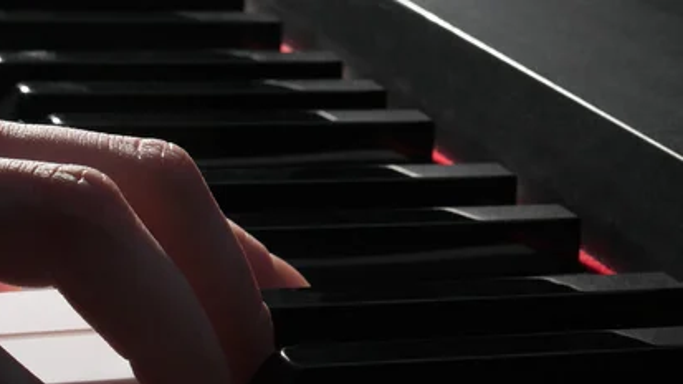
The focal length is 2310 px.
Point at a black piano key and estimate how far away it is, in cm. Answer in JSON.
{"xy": [467, 288], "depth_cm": 41.7}
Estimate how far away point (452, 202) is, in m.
0.469
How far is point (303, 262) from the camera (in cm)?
43.6
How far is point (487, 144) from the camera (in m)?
0.484
